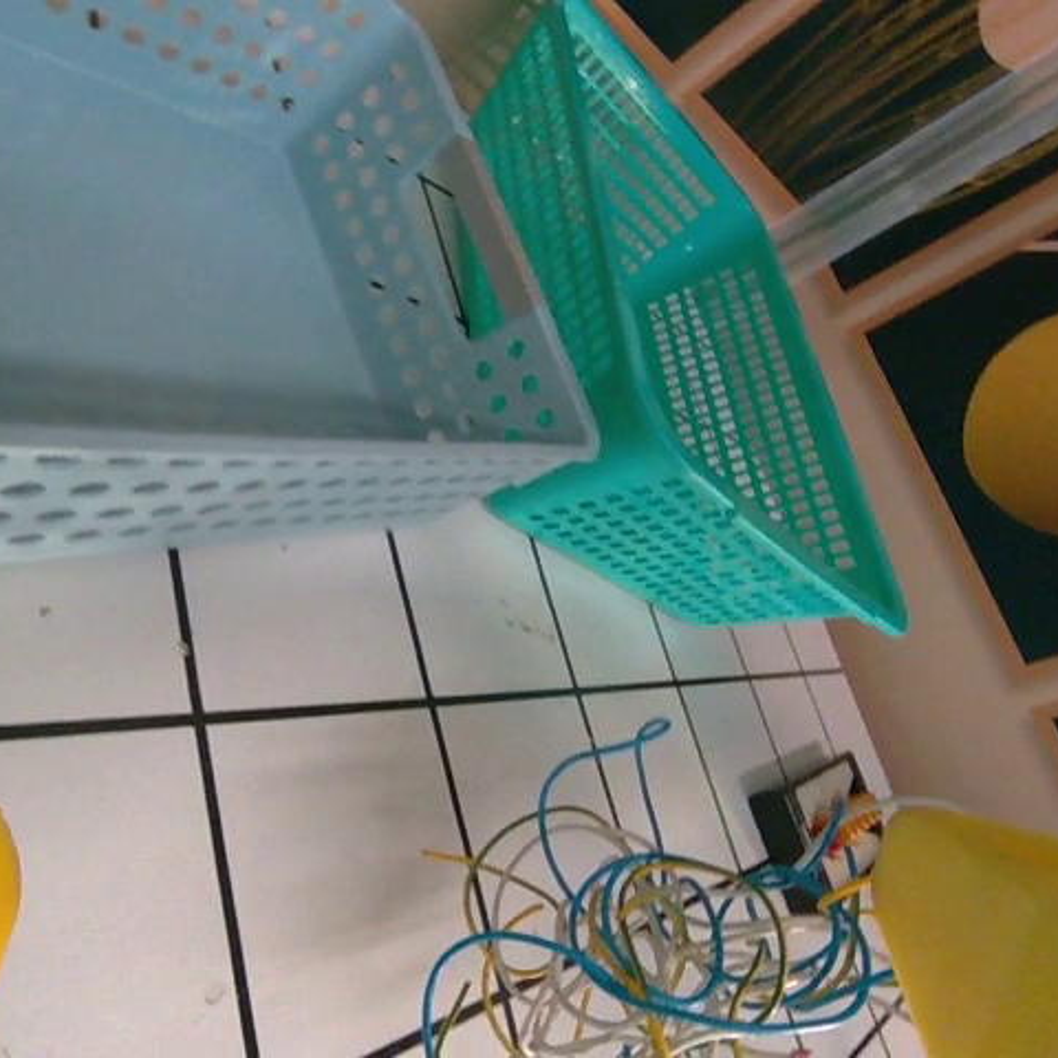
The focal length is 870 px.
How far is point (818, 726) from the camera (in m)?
0.598
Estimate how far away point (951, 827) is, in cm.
8.4
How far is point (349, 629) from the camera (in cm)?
30.6
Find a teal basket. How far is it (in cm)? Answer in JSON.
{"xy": [721, 505], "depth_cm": 32.9}
